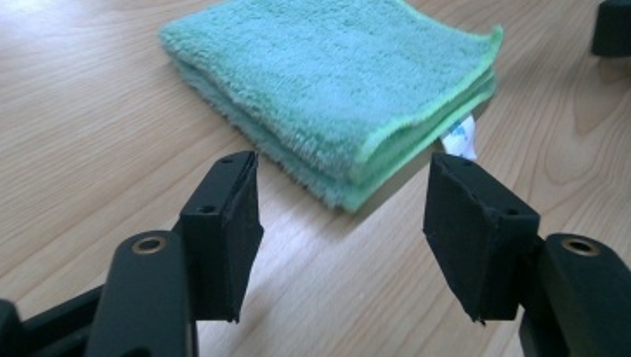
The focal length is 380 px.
The point at (33, 12) lies at roughly 203 millimeters from the camera.
Along the camera's viewing axis, the point at (392, 167) is 160 millimeters out.
The z-distance from the camera to the point at (559, 200) is 172 millimeters.
The image puts the point at (600, 139) at a depth of 198 millimeters.
Measured in 3D, the distance from the point at (392, 167) to the point at (33, 12) is 206 millimeters.
